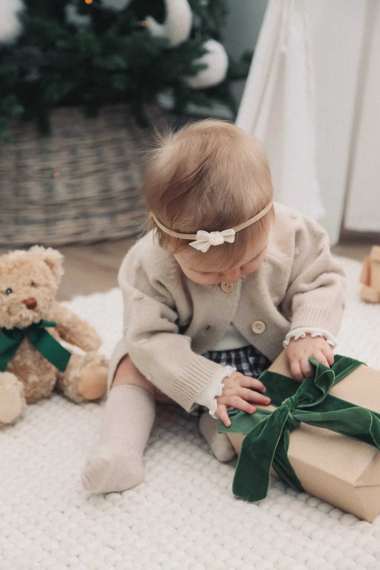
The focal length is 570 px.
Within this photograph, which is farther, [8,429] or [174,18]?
[174,18]

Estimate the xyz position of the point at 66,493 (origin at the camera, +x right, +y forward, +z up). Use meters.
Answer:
(-0.17, 0.79, -0.29)

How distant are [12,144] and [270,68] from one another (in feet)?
2.45

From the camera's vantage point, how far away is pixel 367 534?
26.1 inches

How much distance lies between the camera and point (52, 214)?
1.65 meters

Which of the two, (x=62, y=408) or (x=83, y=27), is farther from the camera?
(x=83, y=27)

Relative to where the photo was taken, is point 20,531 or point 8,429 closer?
point 20,531

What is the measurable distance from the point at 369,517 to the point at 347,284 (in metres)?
0.37

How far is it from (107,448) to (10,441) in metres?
0.22

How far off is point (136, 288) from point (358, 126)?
910 millimetres

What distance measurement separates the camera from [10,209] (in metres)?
1.65

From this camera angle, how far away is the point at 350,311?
1217 millimetres

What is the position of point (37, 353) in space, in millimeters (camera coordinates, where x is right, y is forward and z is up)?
(-259, 969, -116)

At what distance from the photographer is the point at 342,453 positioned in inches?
26.7

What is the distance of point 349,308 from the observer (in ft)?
4.04

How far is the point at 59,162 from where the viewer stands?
1.64 meters

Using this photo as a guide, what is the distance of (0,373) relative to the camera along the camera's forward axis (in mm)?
912

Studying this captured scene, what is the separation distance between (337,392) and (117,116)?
1.24 m

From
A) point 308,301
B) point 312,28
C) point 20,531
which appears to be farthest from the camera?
point 312,28

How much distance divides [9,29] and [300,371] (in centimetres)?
114

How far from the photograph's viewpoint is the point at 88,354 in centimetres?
99

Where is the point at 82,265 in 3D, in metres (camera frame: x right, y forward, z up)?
(-0.29, 1.56, 0.05)

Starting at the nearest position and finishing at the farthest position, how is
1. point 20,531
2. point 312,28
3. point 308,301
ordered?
point 20,531 < point 308,301 < point 312,28
